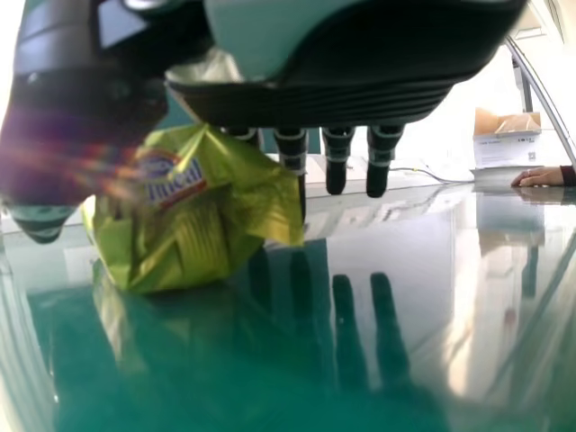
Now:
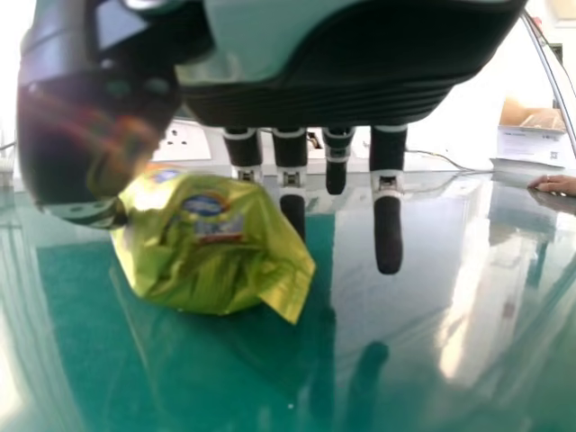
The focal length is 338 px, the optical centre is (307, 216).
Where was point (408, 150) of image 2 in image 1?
[391, 169]
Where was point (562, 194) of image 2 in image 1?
[544, 186]
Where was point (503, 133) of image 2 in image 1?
[479, 143]
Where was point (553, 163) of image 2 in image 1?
[533, 163]
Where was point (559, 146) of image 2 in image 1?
[535, 146]
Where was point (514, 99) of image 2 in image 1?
[485, 109]
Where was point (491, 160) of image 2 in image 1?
[471, 171]
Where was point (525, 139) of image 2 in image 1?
[501, 145]
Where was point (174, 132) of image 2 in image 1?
hidden
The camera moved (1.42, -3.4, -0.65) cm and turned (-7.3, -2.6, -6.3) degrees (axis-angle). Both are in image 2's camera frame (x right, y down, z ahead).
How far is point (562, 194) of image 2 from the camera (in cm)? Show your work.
Match in image 1: (544, 186)
Lens distortion: too large to triangulate
Estimated depth ≈ 52.8 cm
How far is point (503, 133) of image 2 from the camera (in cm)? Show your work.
Match in image 1: (479, 143)
Lens distortion: too large to triangulate
Estimated depth ≈ 100.1 cm
